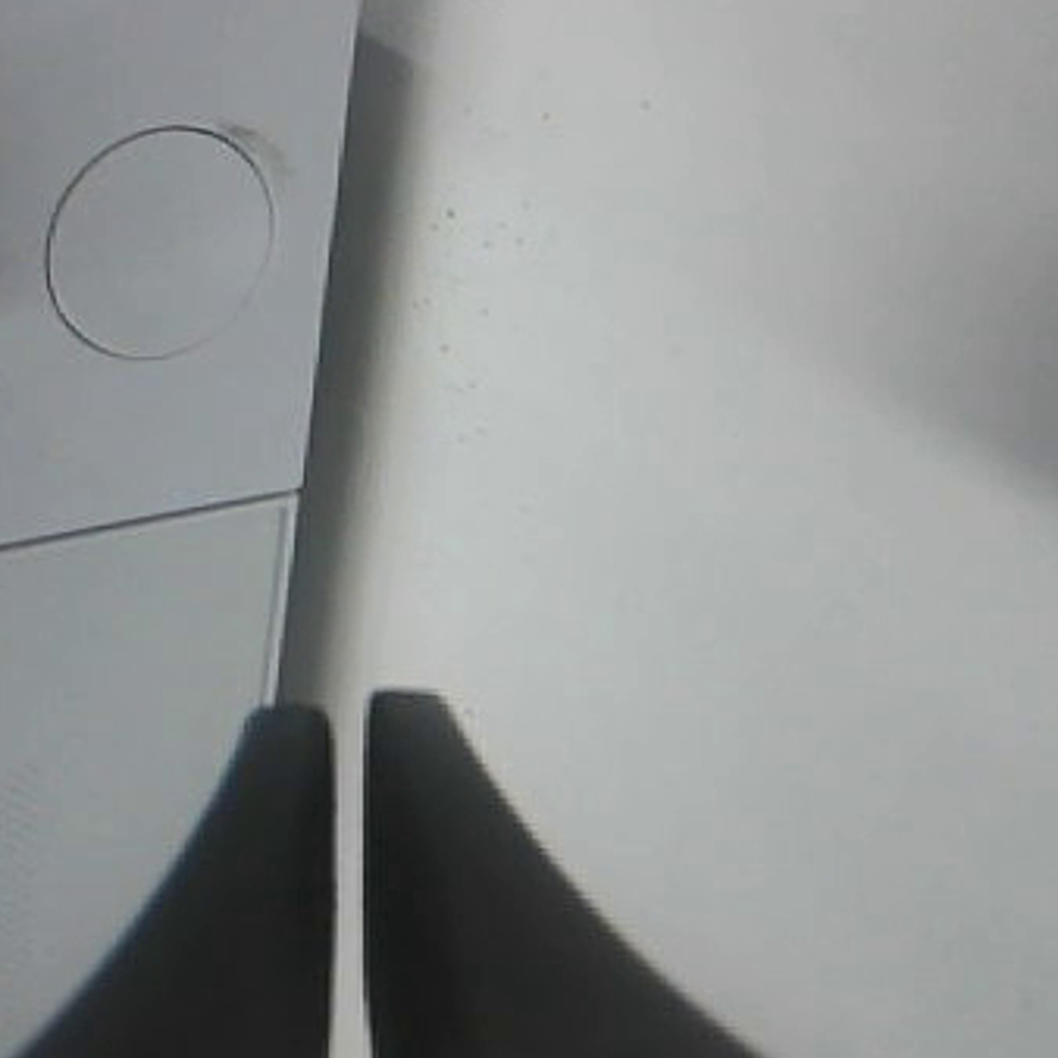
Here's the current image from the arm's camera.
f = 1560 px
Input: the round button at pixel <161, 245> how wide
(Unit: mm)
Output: Approx. 34 millimeters
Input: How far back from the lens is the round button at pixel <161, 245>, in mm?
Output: Approx. 217 millimeters
